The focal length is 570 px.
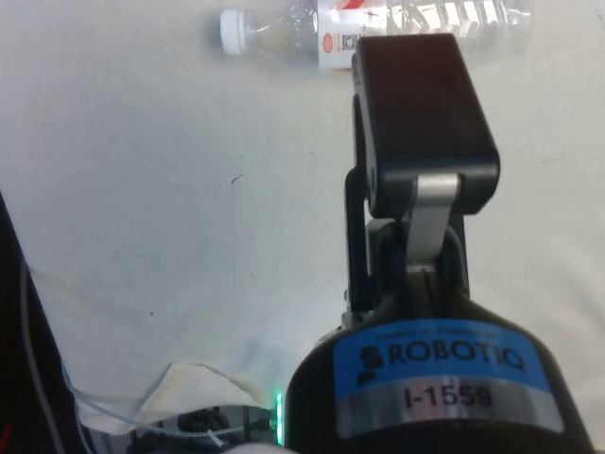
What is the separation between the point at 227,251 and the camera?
61.0 cm

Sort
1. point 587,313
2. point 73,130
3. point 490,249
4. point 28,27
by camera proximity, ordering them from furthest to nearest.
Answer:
1. point 587,313
2. point 490,249
3. point 73,130
4. point 28,27

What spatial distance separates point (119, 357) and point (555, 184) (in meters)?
0.53

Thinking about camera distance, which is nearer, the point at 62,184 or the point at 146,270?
the point at 62,184

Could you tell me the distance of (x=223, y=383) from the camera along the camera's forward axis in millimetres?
724

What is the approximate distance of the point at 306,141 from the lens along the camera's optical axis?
1.743 ft

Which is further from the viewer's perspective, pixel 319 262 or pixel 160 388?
pixel 160 388

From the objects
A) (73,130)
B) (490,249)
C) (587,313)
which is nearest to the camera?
(73,130)

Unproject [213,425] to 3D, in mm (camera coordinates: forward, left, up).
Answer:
(777, 122, -252)

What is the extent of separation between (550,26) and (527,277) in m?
0.28

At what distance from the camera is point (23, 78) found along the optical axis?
0.49 m

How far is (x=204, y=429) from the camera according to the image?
30.71 inches

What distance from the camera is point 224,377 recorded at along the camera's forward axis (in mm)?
722

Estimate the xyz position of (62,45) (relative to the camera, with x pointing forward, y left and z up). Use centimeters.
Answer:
(47.3, 19.7, 15.6)

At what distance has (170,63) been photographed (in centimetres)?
48.4

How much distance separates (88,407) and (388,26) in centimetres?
62.2

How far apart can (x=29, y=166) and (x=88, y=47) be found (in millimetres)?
137

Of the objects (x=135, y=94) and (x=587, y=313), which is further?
(x=587, y=313)

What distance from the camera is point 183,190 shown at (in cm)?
56.2

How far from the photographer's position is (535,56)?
48.6 centimetres

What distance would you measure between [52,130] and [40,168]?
45mm

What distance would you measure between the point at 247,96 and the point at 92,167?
0.17 m

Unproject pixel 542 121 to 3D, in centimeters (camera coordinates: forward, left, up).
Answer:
(52.4, -21.5, 10.5)
